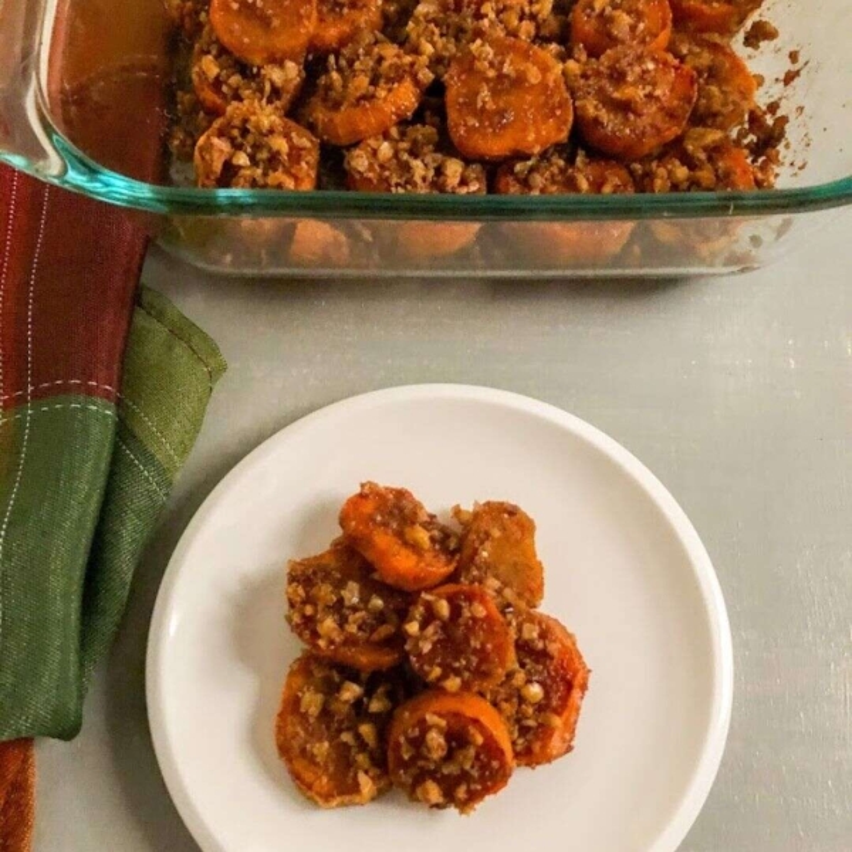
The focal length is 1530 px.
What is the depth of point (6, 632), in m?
0.53
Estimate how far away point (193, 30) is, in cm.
57.7
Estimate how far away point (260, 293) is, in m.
0.60
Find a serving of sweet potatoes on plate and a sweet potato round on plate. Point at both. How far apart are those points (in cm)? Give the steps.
Serving of sweet potatoes on plate: at (423, 656), depth ≈ 50.1 cm
Sweet potato round on plate: at (543, 689), depth ≈ 51.0 cm
Gap in the image plane ≈ 4.2 cm
Depth gap = 51.0 - 50.1 = 0.9 cm
Straight-line distance = √(gap in the image plane² + depth gap²) = √(4.2² + 0.9²) = 4.3 cm
